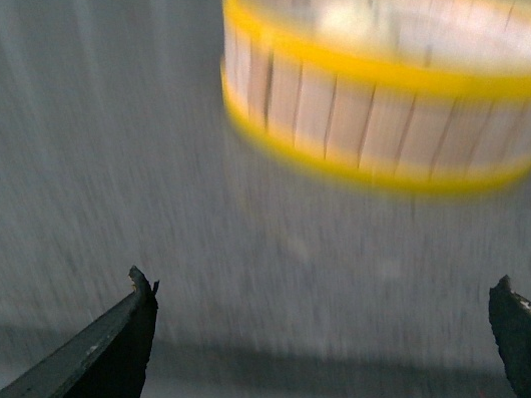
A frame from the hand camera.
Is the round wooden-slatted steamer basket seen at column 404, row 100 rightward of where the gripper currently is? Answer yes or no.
Yes
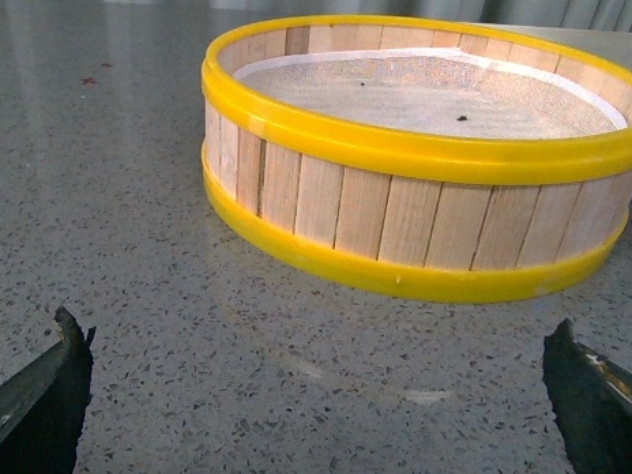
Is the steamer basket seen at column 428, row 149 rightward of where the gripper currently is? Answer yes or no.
Yes
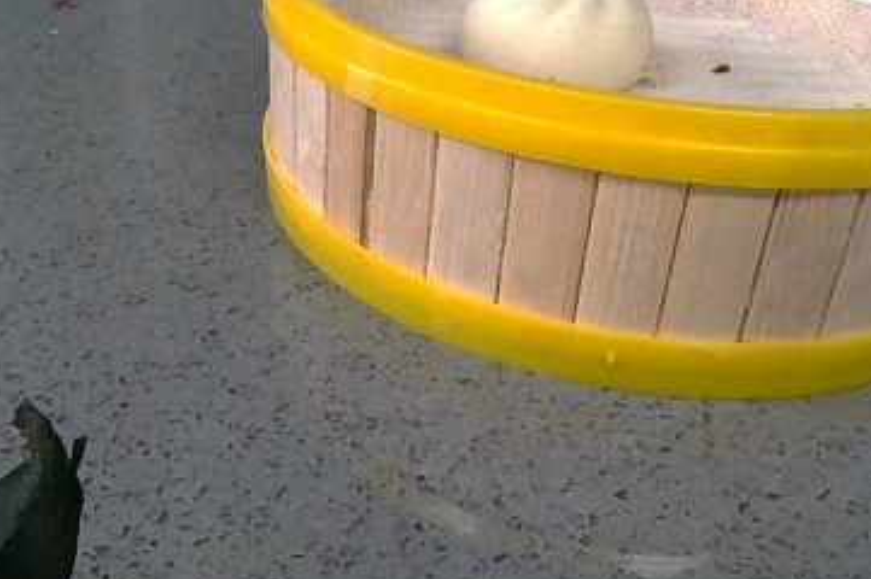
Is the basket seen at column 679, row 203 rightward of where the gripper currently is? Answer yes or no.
Yes
